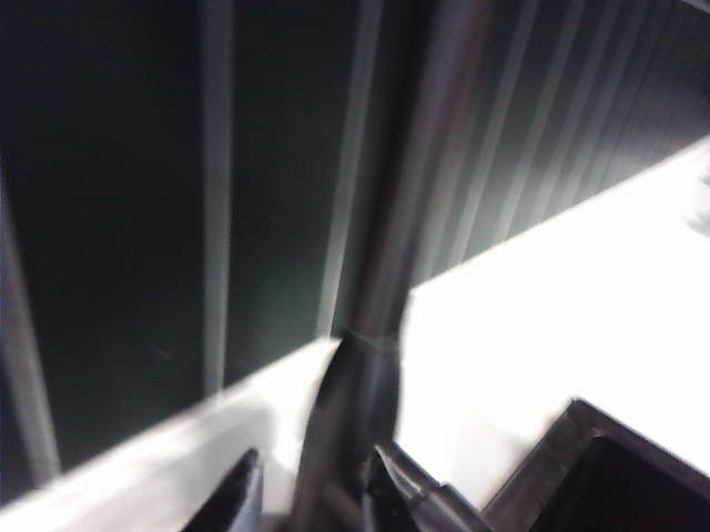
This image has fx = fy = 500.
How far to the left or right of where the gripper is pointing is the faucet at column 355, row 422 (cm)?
right by 0.5 cm
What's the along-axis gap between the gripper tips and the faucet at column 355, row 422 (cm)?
roughly 7.0 cm
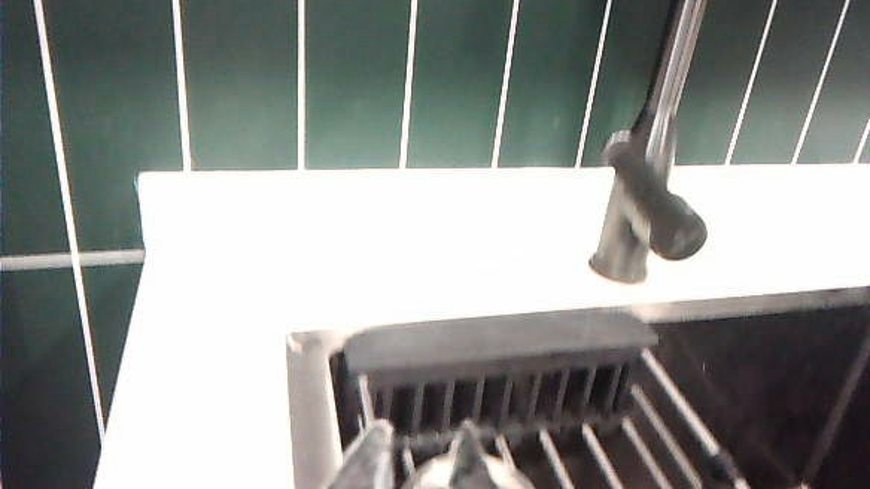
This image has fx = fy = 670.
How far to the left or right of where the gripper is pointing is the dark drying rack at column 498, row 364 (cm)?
right by 1.2 cm
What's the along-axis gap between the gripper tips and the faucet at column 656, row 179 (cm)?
roughly 32.4 cm
